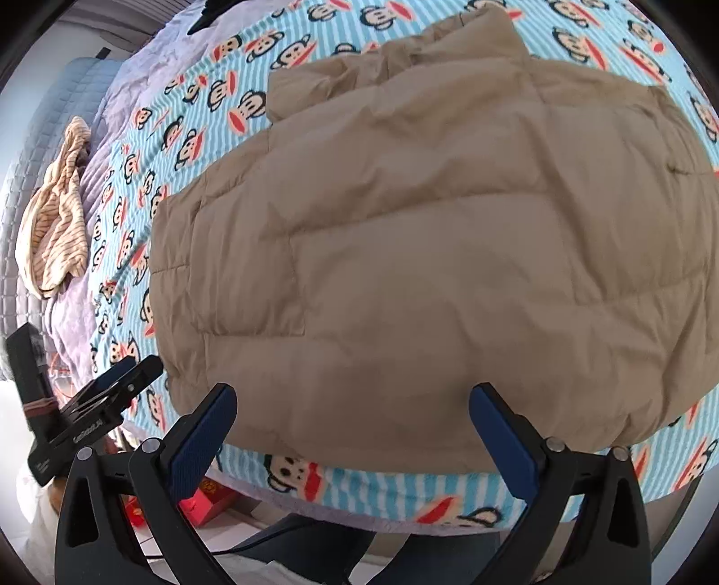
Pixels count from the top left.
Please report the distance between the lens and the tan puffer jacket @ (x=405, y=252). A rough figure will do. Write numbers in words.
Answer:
Thirteen centimetres
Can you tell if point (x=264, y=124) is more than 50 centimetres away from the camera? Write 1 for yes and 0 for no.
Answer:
0
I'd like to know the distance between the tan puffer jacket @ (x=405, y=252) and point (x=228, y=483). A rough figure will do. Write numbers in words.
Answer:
Thirty-four centimetres
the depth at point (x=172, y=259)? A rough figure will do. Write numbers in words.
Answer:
Twenty-two centimetres
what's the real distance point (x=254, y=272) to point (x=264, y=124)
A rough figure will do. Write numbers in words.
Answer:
Twenty-four centimetres
